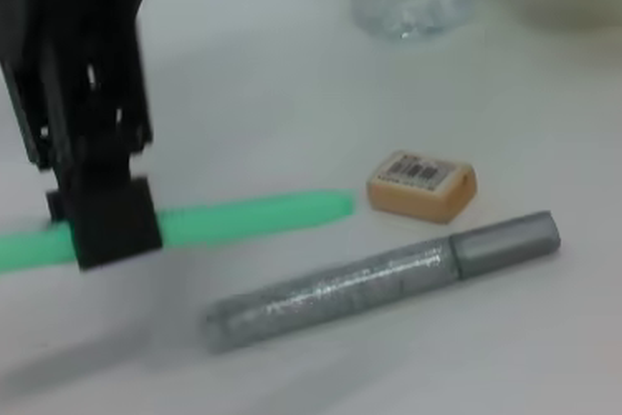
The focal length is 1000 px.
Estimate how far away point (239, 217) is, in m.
0.263
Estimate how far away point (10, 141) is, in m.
0.469
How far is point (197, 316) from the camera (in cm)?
32.7
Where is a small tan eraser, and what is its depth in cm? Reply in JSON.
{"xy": [421, 187], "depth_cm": 33.7}
